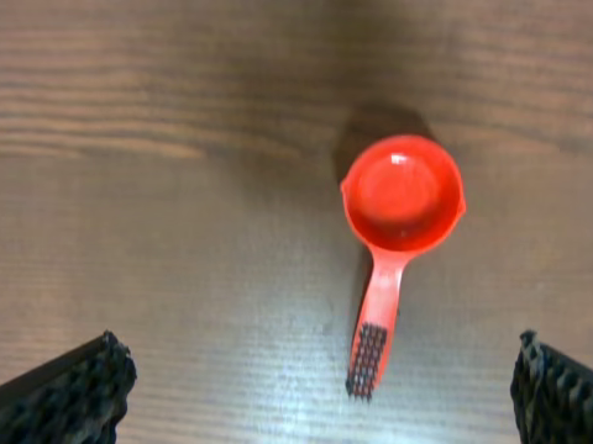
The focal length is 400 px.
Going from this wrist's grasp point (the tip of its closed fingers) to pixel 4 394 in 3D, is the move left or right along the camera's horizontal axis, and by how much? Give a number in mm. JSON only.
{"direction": "left", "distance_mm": 54}

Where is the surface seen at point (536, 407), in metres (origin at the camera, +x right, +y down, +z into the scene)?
(0.052, 0.040, 0.083)

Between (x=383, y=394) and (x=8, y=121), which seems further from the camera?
(x=8, y=121)

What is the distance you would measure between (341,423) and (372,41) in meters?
0.237

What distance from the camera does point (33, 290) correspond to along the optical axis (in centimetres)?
26.2

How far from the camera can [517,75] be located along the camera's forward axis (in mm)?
237

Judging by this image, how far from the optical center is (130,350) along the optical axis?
25.6 centimetres

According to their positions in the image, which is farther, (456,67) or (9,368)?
(9,368)

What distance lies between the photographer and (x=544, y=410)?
0.261ft

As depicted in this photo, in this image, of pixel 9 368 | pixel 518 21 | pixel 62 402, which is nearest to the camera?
pixel 62 402

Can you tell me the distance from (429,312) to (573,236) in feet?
0.329

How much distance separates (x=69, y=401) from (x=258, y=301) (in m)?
0.174

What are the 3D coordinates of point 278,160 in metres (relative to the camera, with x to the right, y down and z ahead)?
(-0.010, -0.038, 0.249)

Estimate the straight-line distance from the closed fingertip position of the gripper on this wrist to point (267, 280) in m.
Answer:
0.156

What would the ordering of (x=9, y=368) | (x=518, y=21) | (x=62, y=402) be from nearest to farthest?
(x=62, y=402)
(x=518, y=21)
(x=9, y=368)

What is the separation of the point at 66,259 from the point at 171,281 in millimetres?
68

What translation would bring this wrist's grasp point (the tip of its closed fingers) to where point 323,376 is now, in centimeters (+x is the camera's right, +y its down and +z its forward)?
(1.1, 6.1, 15.0)

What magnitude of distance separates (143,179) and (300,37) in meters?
0.132

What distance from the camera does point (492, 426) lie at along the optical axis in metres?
0.235

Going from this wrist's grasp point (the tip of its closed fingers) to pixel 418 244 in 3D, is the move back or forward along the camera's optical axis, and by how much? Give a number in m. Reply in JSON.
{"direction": "forward", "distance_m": 0.127}

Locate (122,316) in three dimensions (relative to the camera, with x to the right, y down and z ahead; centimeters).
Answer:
(-10.7, 5.9, 25.6)

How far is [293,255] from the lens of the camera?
0.248 m

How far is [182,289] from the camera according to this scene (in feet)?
0.831

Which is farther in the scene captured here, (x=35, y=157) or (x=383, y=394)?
(x=35, y=157)

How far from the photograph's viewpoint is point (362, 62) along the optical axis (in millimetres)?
246

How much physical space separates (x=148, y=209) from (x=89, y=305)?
71mm

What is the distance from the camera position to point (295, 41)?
249 millimetres
